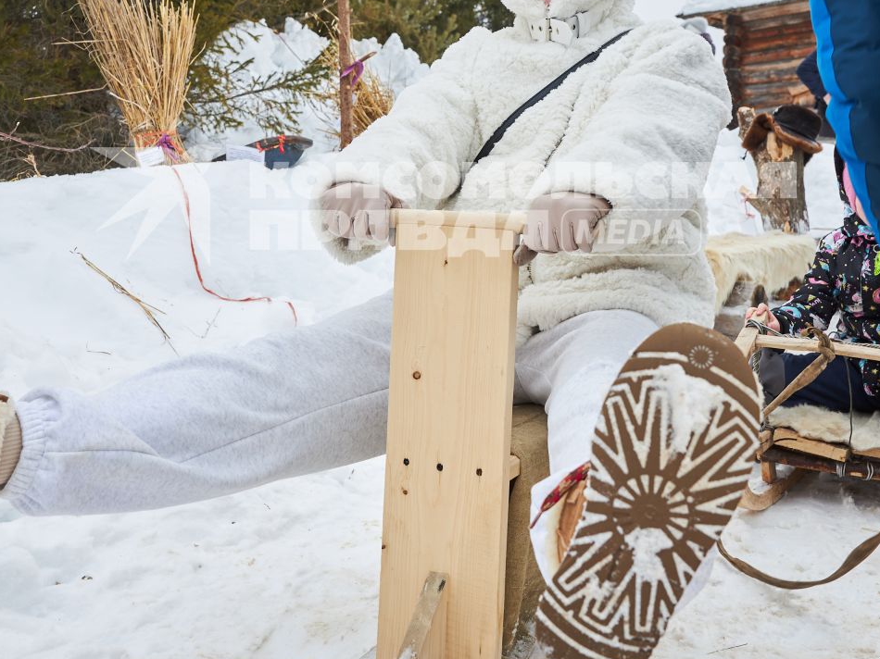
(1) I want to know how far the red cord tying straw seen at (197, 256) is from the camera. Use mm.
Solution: 2531
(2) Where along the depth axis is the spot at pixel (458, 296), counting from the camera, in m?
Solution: 1.165
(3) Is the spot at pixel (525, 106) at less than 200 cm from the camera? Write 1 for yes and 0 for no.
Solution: 1
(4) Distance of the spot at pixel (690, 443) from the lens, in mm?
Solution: 1006
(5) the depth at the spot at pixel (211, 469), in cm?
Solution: 116.4
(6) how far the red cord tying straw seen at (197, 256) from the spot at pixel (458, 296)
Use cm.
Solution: 147.6
